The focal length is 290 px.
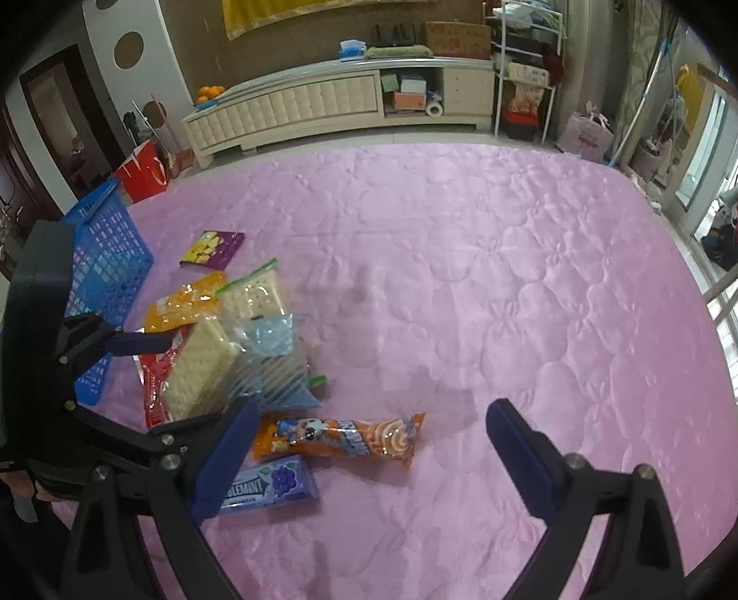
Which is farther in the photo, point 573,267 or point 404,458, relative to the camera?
point 573,267

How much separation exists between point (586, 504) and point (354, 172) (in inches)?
14.73

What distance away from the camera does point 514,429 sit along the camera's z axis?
3.21 inches

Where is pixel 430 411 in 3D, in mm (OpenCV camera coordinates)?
(39, 70, 173)

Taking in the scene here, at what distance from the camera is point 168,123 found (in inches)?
55.96

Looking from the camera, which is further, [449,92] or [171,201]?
[449,92]

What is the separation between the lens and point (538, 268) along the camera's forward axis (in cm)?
22.7

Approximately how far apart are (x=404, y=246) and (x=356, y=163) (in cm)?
17.3

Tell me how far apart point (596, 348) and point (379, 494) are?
19.4cm

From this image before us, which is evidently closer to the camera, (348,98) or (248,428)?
(248,428)

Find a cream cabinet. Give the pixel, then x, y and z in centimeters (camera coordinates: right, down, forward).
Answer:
(323, 104), at (-22.9, -100.0, 123.1)

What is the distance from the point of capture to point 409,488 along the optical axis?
146 mm

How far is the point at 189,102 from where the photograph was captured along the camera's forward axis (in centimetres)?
135.5

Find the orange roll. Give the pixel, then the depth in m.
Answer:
[343,438], 0.151 m

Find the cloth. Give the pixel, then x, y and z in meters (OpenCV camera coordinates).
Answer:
[514, 280], at (0.122, -0.018, 0.223)

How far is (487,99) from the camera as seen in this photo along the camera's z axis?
1.153 m

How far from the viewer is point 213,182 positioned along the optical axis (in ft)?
1.313

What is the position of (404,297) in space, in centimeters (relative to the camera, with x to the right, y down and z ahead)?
(2.7, -0.2, 22.6)

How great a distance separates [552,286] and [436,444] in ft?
0.536

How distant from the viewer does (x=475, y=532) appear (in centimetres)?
12.3

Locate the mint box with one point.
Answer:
(271, 485)
